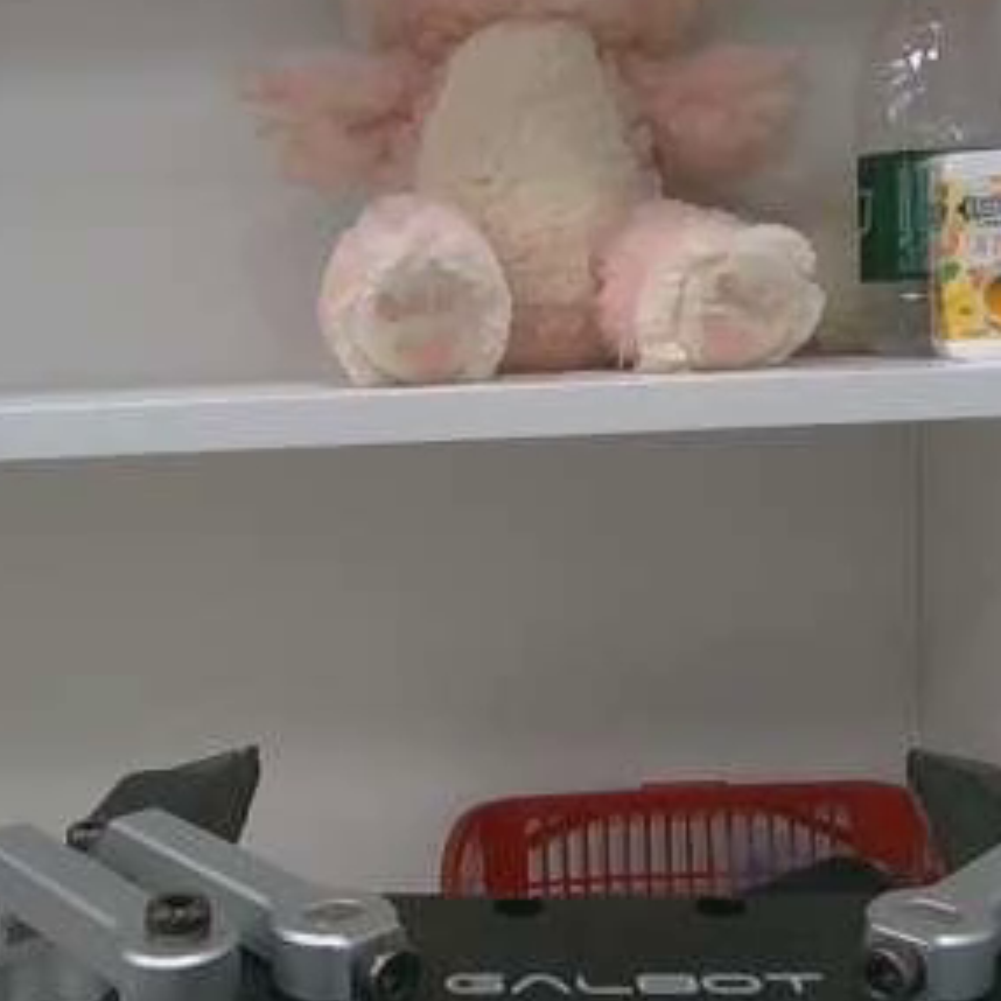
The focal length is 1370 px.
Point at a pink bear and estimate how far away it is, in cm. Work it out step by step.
Position in the image: (530, 103)
Opposite edges: (264, 123), (792, 59)
Apparent size = √((792 - 264)² + (123 - 59)²) = 532 px
True size ≈ 23.3 cm
Distance from the camera = focal length · true size / apparent size = 1370 · 23.3 / 532 = 60.0 cm
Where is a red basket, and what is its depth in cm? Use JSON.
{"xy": [684, 838], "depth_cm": 73.0}
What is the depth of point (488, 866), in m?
0.703
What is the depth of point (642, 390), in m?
0.475
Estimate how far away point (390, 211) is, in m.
0.533
